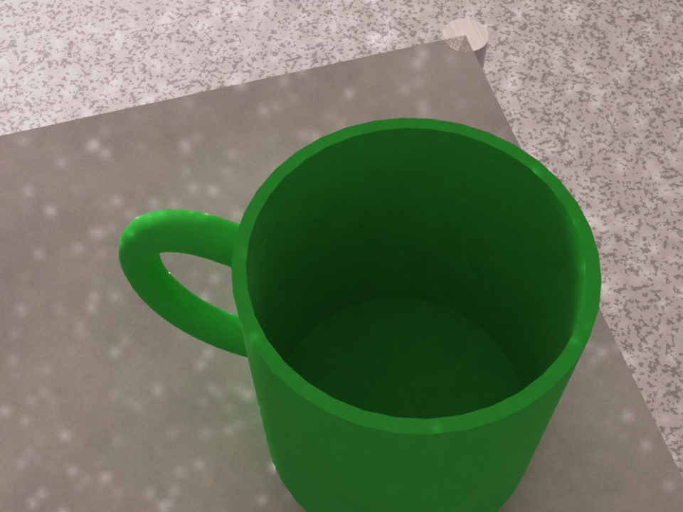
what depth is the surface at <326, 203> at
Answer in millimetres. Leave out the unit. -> 221
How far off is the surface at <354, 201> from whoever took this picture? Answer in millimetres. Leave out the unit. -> 227
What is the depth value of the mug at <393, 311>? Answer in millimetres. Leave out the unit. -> 270
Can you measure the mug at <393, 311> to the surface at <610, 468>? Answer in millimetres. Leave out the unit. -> 74
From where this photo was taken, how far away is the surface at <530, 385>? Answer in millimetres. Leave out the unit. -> 173
